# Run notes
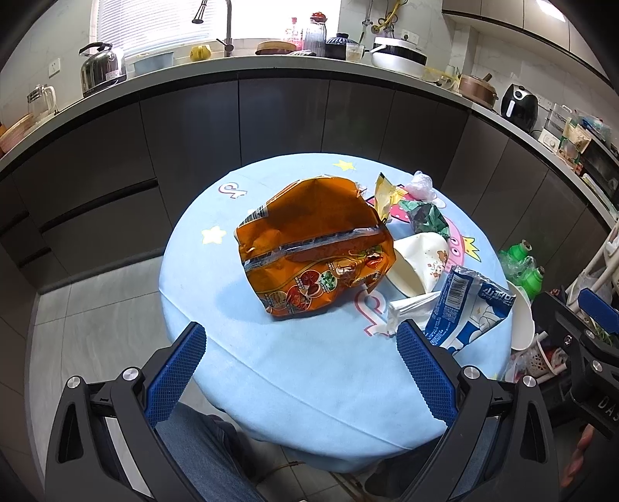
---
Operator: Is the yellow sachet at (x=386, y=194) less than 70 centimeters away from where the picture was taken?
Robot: Yep.
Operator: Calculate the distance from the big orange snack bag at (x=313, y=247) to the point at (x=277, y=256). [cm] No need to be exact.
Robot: 4 centimeters.
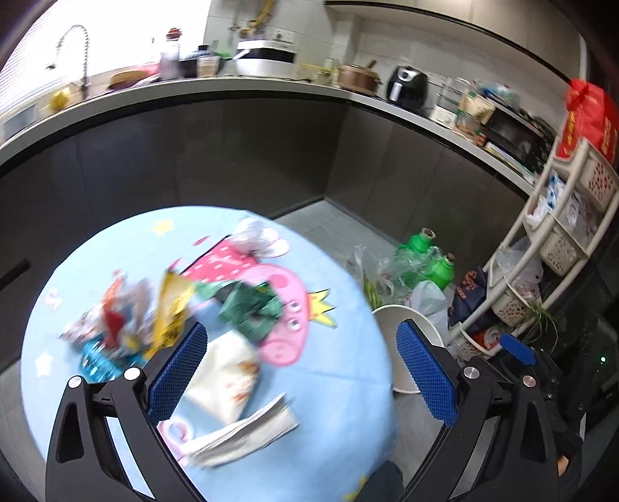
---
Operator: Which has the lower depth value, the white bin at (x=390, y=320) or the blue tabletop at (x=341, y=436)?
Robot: The blue tabletop.
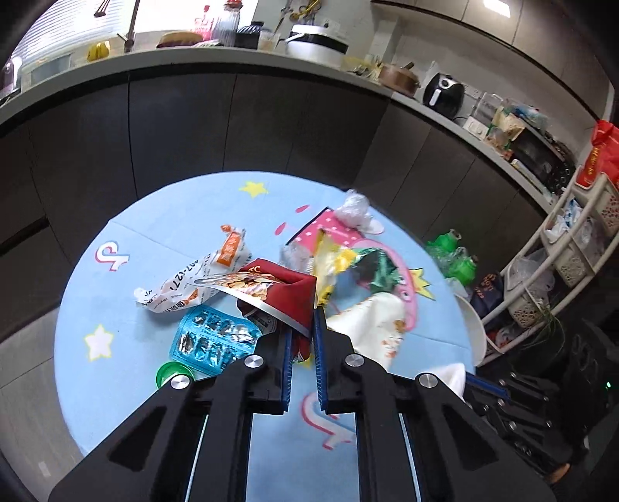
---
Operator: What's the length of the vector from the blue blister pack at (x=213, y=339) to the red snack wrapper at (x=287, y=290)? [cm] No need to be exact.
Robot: 13 centimeters.
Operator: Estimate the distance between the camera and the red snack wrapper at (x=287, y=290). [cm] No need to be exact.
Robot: 10 centimeters.
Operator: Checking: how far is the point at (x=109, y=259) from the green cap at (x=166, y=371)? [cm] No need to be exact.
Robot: 16 centimeters.
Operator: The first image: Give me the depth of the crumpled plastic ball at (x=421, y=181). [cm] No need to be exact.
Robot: 41 centimeters.
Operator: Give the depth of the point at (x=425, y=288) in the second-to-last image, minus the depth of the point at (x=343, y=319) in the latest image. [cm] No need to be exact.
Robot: 66 centimeters.
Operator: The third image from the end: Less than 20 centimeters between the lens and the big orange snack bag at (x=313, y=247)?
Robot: Nope.
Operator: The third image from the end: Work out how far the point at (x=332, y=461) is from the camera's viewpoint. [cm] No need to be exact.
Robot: 16 centimeters.
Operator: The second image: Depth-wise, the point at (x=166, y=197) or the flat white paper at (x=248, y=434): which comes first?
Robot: The flat white paper at (x=248, y=434).
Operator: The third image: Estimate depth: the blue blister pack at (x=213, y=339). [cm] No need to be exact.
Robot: 19 centimeters.
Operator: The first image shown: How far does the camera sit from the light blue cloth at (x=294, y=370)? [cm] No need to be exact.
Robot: 21 centimeters.
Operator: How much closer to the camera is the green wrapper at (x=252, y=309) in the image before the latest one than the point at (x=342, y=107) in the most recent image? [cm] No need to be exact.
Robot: 70 centimeters.
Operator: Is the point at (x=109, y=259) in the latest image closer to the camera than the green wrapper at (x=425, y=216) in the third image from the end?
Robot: Yep.
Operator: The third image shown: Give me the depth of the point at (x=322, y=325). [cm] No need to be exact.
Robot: 10 centimeters.
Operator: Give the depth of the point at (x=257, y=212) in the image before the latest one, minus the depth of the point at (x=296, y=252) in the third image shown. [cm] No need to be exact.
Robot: 100 centimeters.
